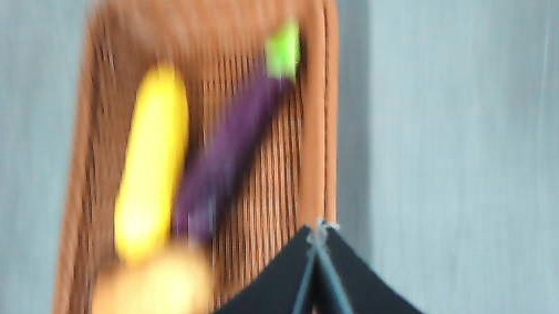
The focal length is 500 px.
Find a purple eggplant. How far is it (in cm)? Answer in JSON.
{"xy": [216, 169], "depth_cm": 35.4}
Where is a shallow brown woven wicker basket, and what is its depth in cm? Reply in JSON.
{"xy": [206, 20], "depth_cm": 40.4}
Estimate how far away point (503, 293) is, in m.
0.355
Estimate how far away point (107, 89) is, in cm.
37.5
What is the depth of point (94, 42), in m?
0.370
